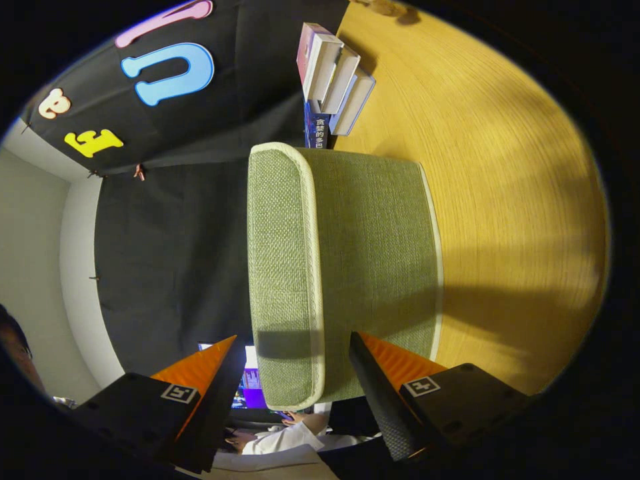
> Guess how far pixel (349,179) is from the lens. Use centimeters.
About 18.7 centimeters from the camera.
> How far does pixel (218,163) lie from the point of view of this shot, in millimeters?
I'd say 1004 millimeters.
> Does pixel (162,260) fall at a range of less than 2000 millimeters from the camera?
yes
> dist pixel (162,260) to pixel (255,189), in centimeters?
Roughly 114.0 centimeters.
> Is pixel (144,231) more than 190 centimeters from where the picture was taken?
no
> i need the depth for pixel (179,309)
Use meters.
It's roughly 0.945 meters from the lens.
